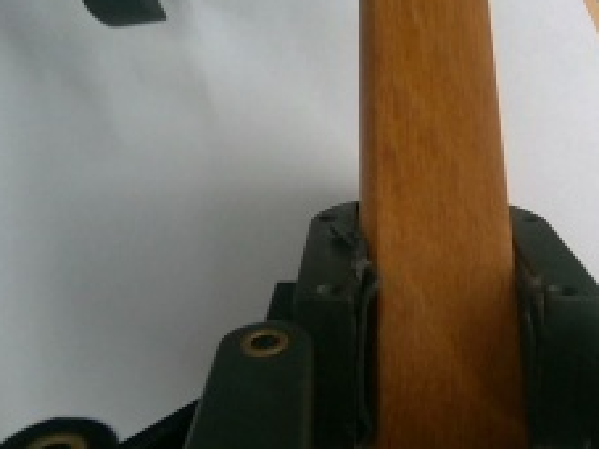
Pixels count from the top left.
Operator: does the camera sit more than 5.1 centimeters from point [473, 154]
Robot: Yes
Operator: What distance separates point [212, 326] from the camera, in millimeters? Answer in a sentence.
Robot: Measured from the camera, point [212, 326] is 222 millimeters away.
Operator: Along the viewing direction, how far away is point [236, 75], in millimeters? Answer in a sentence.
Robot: From the viewpoint of this photo, point [236, 75] is 263 millimeters away.
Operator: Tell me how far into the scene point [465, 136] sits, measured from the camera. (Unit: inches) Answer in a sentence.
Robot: The camera is separated from point [465, 136] by 3.6 inches.
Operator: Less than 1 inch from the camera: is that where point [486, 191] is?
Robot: No
